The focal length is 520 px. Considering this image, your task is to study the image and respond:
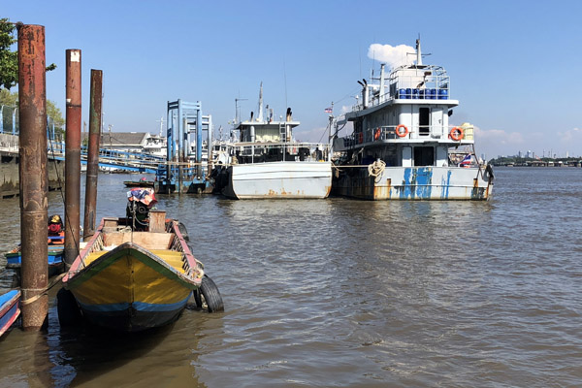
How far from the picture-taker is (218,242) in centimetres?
1545

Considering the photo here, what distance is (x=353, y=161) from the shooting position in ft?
109

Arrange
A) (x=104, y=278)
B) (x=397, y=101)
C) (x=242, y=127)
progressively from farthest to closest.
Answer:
(x=242, y=127) > (x=397, y=101) > (x=104, y=278)

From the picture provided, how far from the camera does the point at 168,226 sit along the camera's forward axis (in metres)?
10.5

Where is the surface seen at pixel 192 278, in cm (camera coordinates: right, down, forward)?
(-124, 107, 662)

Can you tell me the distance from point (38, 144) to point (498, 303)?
25.3 ft

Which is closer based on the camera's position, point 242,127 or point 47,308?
point 47,308

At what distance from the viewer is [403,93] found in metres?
28.0

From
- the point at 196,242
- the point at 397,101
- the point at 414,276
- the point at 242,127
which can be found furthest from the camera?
the point at 242,127

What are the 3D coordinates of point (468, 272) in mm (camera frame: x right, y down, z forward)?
(3910, 1715, 11523)

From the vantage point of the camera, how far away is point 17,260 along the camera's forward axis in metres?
10.2

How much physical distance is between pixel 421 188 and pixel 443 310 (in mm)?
19154

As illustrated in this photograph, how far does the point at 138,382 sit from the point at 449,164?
91.1 feet

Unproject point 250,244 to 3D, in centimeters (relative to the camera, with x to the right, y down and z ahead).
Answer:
(-114, 145, 1490)

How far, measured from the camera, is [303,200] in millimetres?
28734

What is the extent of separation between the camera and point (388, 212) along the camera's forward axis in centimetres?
2273

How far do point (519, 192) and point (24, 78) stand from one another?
1638 inches

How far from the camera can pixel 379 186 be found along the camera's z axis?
2731 cm

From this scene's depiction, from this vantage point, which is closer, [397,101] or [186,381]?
[186,381]

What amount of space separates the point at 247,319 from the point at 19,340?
10.4 feet

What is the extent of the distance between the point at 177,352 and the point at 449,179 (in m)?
22.7

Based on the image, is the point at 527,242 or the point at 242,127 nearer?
the point at 527,242

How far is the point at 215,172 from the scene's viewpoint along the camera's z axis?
38.7m
